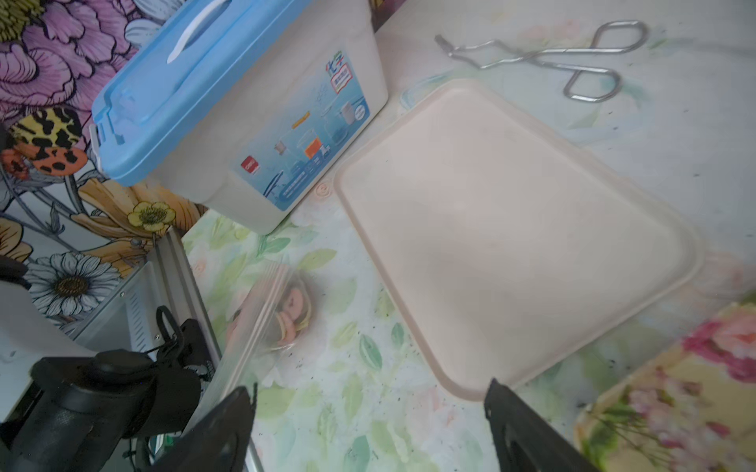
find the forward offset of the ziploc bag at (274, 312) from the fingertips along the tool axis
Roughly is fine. 14 centimeters
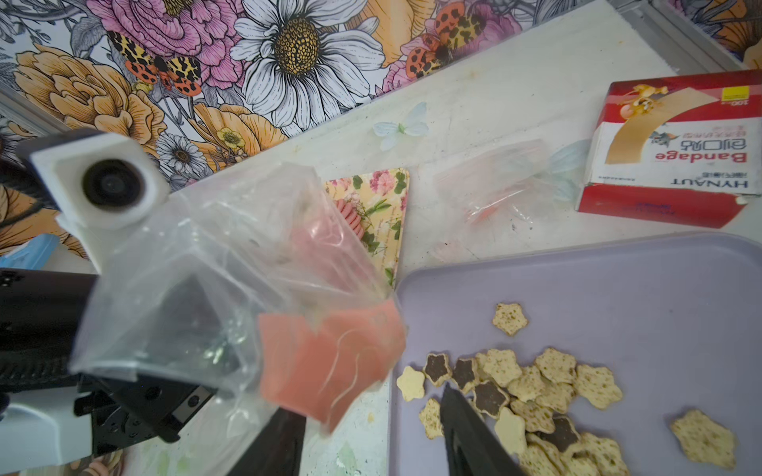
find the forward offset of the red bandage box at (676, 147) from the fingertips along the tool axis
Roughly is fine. 19 centimeters
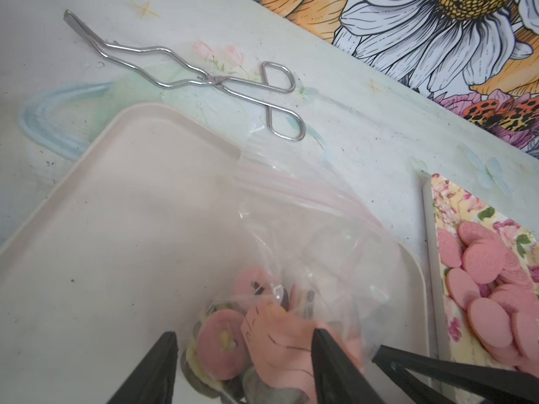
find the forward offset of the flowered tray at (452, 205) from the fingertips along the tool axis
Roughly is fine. 23 centimeters
